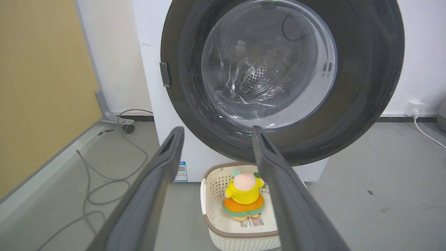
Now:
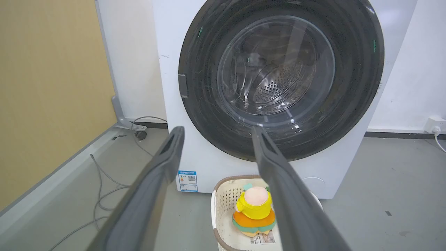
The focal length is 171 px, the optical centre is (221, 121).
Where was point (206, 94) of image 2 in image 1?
[191, 83]
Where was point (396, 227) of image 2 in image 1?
[377, 205]
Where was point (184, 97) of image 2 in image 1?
[166, 86]
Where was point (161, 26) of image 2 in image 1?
[140, 13]
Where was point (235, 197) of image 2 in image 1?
[224, 184]
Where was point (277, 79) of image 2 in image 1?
[263, 68]
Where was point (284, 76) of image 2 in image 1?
[270, 64]
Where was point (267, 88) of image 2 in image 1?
[254, 76]
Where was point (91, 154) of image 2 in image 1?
[77, 150]
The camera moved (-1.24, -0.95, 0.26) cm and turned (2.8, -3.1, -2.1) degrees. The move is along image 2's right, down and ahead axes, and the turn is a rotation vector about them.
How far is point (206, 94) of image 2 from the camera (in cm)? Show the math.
Match in image 1: (191, 83)
Lens distortion: small
Without the rotation = (191, 83) rotated by (-2.8, 3.1, 2.1) degrees = (202, 91)
Shift in x = 202 - 206 = -4 px, too small to triangulate
Estimated depth ≈ 47.2 cm
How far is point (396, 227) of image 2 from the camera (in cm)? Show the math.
Match in image 1: (377, 205)
Lens distortion: too large to triangulate
Estimated depth ≈ 57.2 cm
